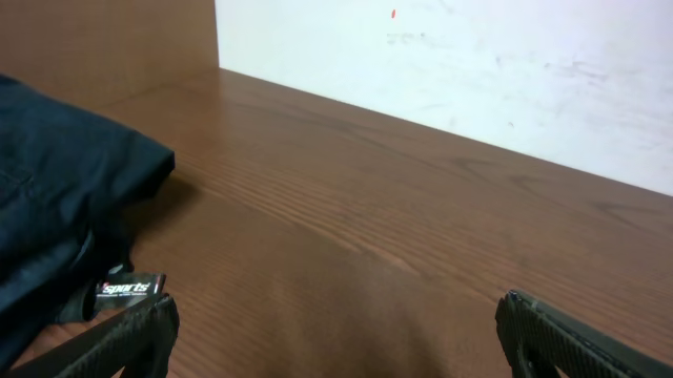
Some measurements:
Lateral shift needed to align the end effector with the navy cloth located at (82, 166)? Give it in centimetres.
19.7 cm left
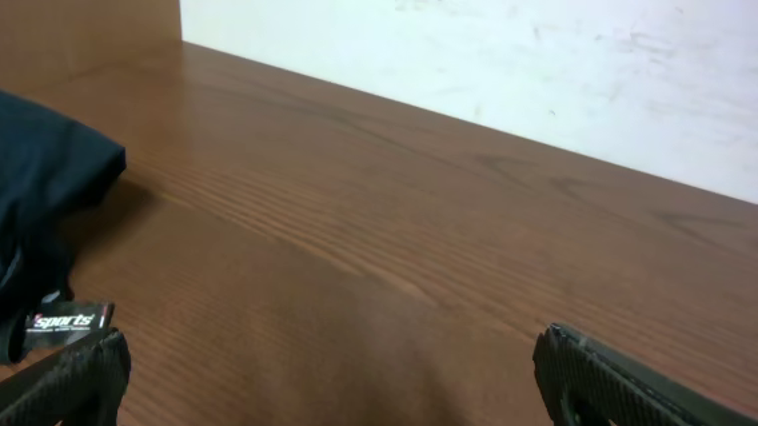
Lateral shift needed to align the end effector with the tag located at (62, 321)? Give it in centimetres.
17.2 cm left
